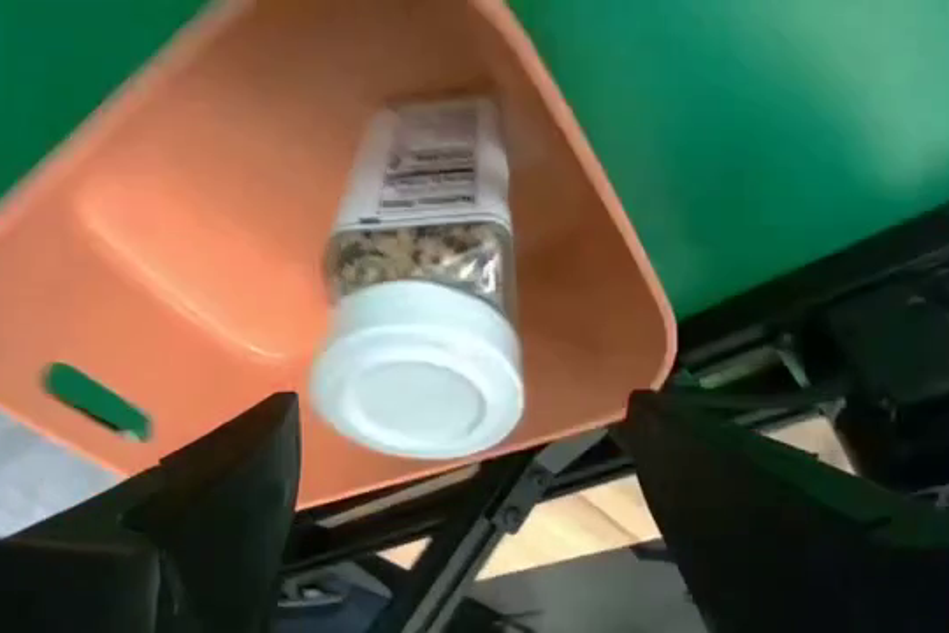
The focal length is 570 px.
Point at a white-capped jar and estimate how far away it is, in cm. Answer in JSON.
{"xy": [424, 289], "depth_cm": 11.1}
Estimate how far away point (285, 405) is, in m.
0.099
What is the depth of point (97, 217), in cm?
22.1
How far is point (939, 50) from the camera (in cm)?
15.7
